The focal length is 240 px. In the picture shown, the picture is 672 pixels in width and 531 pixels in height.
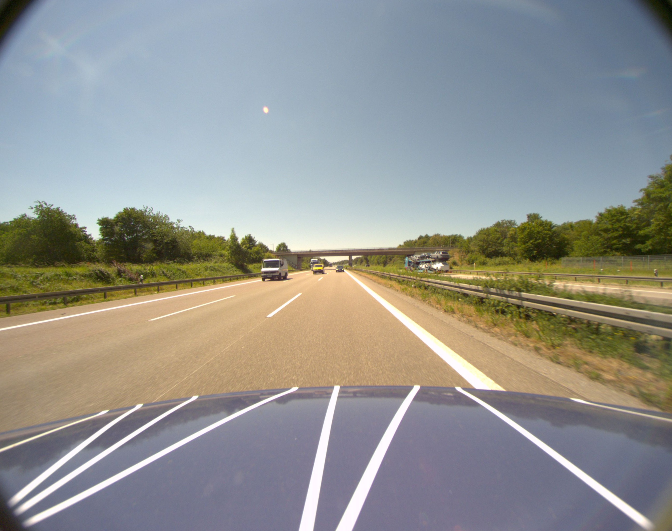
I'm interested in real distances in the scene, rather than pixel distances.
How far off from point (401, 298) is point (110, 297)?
18649mm

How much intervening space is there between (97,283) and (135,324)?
13.6 meters

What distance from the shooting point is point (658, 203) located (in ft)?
87.3

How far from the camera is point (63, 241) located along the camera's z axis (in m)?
41.4

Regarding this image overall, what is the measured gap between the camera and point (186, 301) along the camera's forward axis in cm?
1252

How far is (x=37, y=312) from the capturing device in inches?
409

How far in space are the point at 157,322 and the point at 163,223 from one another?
51011 mm

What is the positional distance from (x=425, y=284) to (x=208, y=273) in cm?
2734

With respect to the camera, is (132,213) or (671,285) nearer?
(671,285)

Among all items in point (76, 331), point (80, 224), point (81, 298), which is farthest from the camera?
point (80, 224)

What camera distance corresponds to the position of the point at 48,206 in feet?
133

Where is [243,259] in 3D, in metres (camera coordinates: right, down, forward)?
(-16.68, -1.44, 41.75)

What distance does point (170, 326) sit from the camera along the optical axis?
7.08 metres

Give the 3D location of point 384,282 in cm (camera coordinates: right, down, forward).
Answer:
(372, 112, 1848)

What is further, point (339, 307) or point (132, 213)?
point (132, 213)

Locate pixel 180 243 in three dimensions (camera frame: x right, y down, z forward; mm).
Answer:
(-32029, -5014, 48293)

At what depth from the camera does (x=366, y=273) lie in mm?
32709

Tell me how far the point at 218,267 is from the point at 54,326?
88.1 ft

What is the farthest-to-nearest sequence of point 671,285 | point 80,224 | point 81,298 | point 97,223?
point 80,224
point 97,223
point 671,285
point 81,298

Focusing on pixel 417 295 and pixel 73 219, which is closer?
pixel 417 295

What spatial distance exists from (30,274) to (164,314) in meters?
12.0

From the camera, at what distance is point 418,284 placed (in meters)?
12.3

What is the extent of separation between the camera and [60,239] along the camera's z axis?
40.6m
